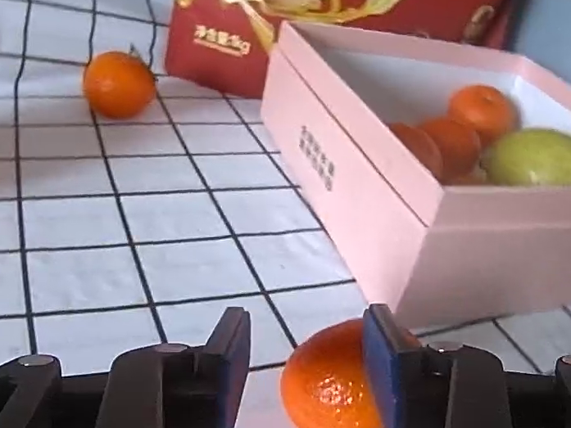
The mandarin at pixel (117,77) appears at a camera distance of 35.0 cm.
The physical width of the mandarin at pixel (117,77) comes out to 4.2 cm.
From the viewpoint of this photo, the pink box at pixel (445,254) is 23.1 cm away.
